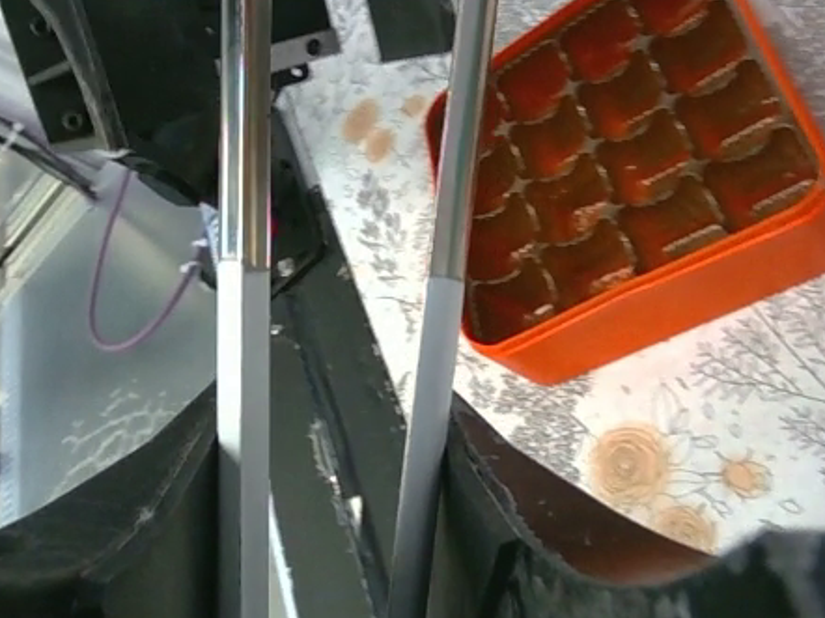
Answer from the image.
<question>Is it a move to the right to line the TCP up with the orange box @ (669, 202)? True or false?</question>
<answer>True.</answer>
<question>What advance is still needed to bring the fingertips level with the orange box @ (669, 202)? A rough figure will do.</question>
<answer>20 centimetres.</answer>
